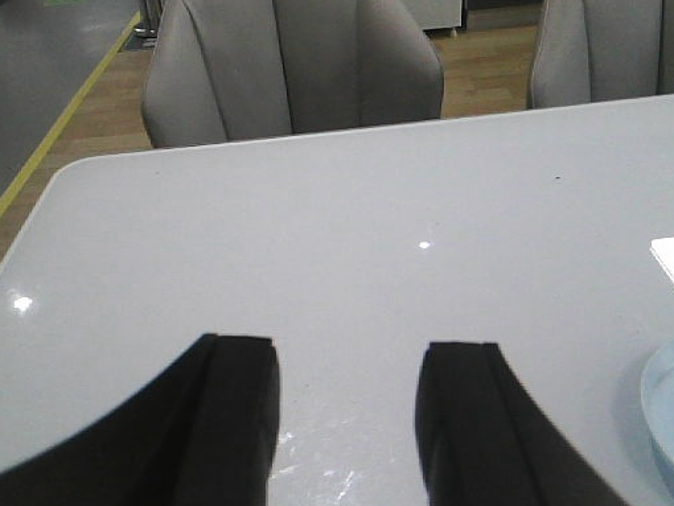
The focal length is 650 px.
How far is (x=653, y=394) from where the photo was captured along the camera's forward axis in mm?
485

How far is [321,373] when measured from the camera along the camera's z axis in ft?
1.766

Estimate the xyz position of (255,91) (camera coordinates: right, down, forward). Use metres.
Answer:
(-0.140, -0.278, 1.115)

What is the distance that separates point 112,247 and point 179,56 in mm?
440

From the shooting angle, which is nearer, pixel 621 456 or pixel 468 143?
pixel 621 456

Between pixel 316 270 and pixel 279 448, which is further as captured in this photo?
pixel 316 270

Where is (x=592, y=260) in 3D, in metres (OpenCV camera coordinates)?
(0.244, 0.007, 0.617)

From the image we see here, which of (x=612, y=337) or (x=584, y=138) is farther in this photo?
(x=584, y=138)

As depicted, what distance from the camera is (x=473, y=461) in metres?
0.082

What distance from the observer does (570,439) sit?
46.5 centimetres

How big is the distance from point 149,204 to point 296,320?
28.8cm

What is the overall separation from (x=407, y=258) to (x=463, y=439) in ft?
1.854

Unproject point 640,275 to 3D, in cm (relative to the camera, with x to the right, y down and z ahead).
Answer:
(27.9, 2.1, 59.5)

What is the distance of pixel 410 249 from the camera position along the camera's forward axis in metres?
0.660

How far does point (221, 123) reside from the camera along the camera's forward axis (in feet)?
3.617

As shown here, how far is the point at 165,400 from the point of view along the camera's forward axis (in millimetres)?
92

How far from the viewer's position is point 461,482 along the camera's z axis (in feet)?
0.259

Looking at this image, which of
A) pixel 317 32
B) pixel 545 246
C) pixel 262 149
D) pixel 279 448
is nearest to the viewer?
pixel 279 448

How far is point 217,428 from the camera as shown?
0.293 feet

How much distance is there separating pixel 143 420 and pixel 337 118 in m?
1.086

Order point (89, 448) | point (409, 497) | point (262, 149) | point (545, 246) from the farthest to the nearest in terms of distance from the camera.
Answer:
point (262, 149)
point (545, 246)
point (409, 497)
point (89, 448)

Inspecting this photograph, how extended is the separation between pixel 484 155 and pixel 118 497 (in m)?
0.767

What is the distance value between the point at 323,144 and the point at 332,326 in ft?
1.139
